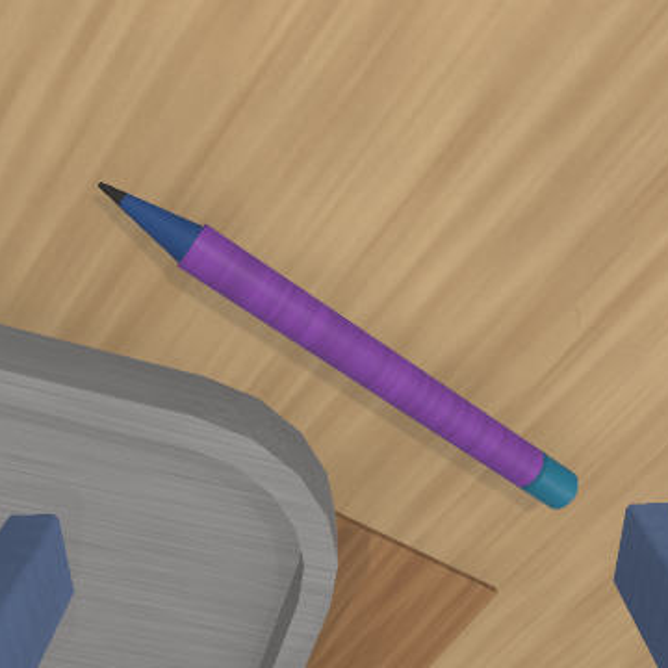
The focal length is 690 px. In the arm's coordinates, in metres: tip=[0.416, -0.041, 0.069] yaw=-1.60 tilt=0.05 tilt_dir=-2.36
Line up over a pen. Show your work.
Pen: pixel (349, 349)
Going straight down, the gripper lands at: (332, 345)
Offset right in the picture ≈ 0.004 m
Offset up in the picture ≈ -0.001 m
Picture right, in the arm's axes = (cos(yaw), sin(yaw)) = (cos(-1.60), sin(-1.60)) = (-0.029, -1.000)
Picture up, in the arm's axes = (-sin(yaw), cos(yaw)) = (1.000, -0.029)
Move = offset right × picture right + offset up × picture up = 0.004 × (-0.029, -1.000) + (-0.001) × (1.000, -0.029) = (-0.001, -0.004) m
Goal = tip + move = (0.416, -0.041) + (-0.001, -0.004) = (0.415, -0.045) m
Length of the move = √((-0.001)² + (-0.004)²) = 0.004 m
Lined up before moving (within 0.02 m)? 0.004 < 0.02, so yes
